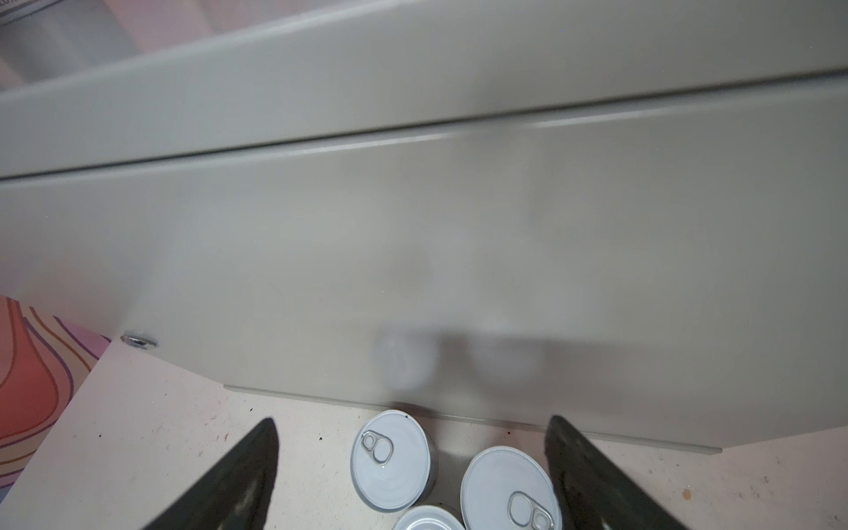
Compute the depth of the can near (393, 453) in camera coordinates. 27.1 cm.
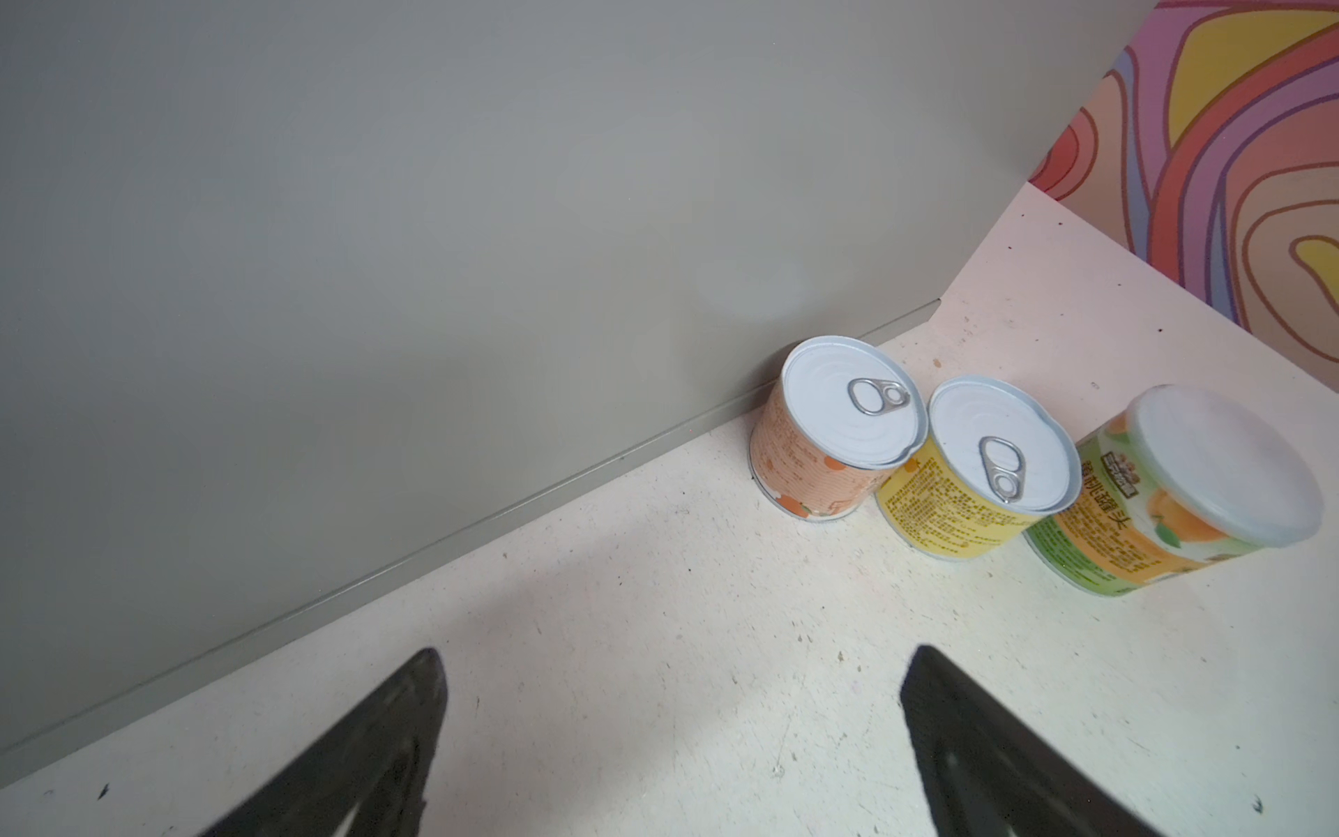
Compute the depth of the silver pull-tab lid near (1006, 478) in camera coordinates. 22.3 cm.
